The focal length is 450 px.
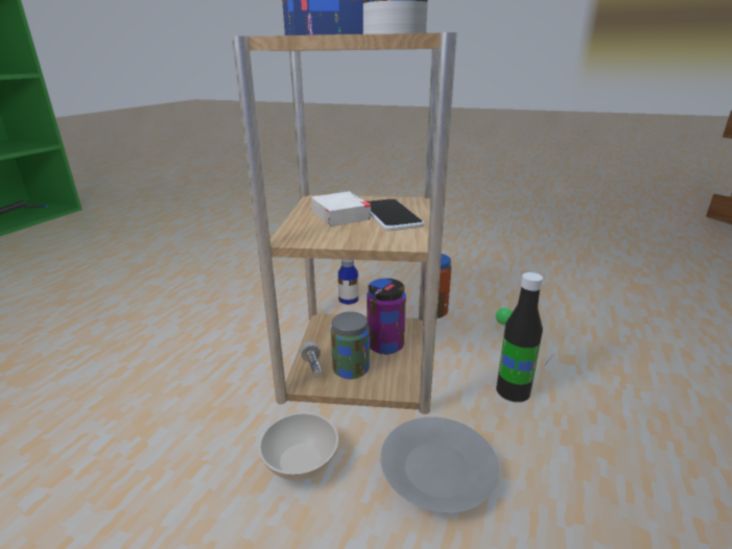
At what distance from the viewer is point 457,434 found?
711 mm

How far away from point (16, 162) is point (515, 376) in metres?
2.064

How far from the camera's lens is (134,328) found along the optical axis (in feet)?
3.333

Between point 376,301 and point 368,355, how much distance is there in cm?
10.1

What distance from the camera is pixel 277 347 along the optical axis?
2.432 ft

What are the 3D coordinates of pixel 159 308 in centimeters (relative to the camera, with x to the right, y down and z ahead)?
(-50.2, 8.4, 109.4)

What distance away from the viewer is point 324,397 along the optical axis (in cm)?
78.9

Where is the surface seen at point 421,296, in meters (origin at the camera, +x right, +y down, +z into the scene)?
(0.120, 0.050, 0.983)

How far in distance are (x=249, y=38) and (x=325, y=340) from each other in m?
0.582

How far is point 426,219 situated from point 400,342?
25.8cm

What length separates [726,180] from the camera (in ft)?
6.937

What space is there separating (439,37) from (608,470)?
64.0 cm

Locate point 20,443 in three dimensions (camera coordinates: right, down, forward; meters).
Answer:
(-0.551, 0.270, 0.717)

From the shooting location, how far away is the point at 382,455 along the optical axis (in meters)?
0.664

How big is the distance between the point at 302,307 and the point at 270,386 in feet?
0.949

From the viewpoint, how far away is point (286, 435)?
707 millimetres

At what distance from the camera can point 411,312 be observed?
106.9 cm

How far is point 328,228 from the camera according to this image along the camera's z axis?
0.743 m
